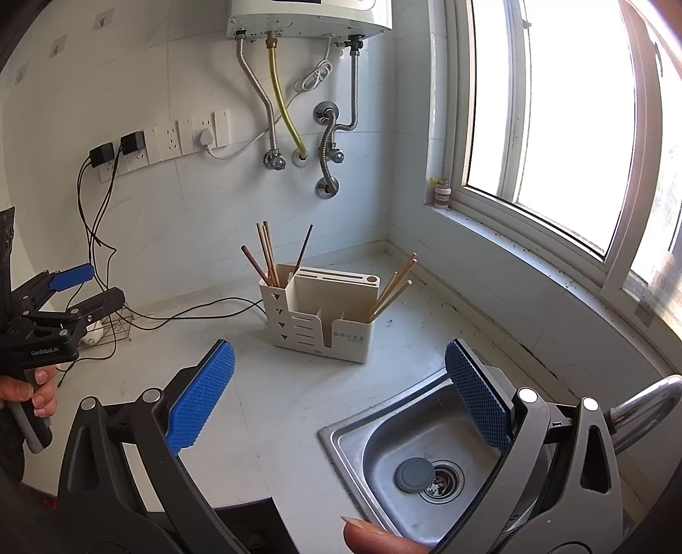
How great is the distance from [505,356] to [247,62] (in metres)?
0.890

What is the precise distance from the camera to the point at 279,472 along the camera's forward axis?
314 mm

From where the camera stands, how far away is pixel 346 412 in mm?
415

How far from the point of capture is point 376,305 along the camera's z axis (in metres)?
0.456

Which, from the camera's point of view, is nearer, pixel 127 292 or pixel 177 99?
pixel 177 99

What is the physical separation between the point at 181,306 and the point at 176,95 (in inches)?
22.26

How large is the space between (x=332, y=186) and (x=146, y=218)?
480 millimetres

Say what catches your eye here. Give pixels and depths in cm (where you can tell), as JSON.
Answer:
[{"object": "tap", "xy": [648, 404]}, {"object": "steel sink", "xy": [383, 431], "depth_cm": 41.2}, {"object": "cream utensil holder", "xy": [320, 315], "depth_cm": 50.3}, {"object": "grey plug", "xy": [413, 473], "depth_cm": 41.0}]

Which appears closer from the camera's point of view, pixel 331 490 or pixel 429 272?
pixel 331 490

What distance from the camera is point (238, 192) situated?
1.958ft

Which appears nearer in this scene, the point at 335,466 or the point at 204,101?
the point at 335,466

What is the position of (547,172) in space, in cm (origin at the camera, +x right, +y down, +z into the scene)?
(47.1, -21.9, 41.7)

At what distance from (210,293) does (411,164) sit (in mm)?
678

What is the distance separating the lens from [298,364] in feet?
1.665

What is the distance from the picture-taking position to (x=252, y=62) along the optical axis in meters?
0.430

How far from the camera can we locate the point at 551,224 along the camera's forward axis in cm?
41.4

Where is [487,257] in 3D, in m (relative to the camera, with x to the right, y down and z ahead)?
(0.333, -0.029, 0.517)

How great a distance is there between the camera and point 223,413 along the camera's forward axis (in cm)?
39.9
